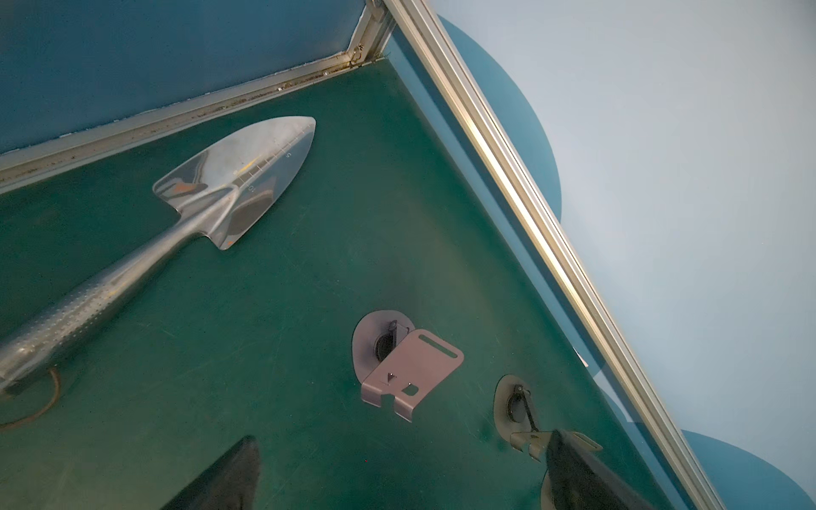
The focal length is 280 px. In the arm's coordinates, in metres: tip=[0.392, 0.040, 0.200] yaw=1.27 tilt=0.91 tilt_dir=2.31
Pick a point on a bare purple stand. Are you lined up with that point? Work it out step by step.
Bare purple stand: pixel (410, 371)
Where the gripper would land if it went straight down: (278, 404)
Error right in the image ≈ 0.093 m
Error up in the image ≈ 0.024 m
Image right, in the arm's axes = (cos(yaw), sin(yaw)) = (cos(1.27), sin(1.27)) = (0.296, 0.955)
Image up, in the arm's axes = (-sin(yaw), cos(yaw)) = (-0.955, 0.296)
Move = error right × image right + error up × image up = 0.093 × (0.296, 0.955) + 0.024 × (-0.955, 0.296) = (0.005, 0.096) m
New position = tip + move = (0.392, 0.040) + (0.005, 0.096) = (0.397, 0.136) m
Length of the move = √(0.005² + 0.096²) = 0.096 m
Lined up (within 0.02 m)? 0.096 ≥ 0.02, so no
